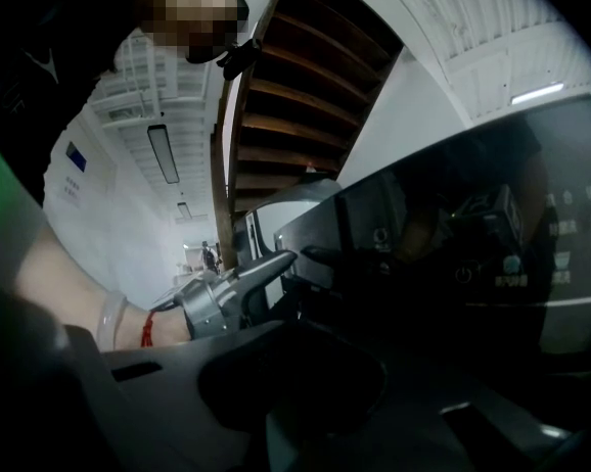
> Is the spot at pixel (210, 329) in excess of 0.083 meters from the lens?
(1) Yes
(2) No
(1)
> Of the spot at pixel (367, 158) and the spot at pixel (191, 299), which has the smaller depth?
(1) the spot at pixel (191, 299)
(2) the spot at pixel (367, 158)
(1)
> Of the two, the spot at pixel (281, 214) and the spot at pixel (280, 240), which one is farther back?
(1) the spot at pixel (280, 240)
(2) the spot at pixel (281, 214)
(2)
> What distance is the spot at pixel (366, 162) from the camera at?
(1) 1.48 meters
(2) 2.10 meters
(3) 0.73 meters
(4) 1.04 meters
(1)
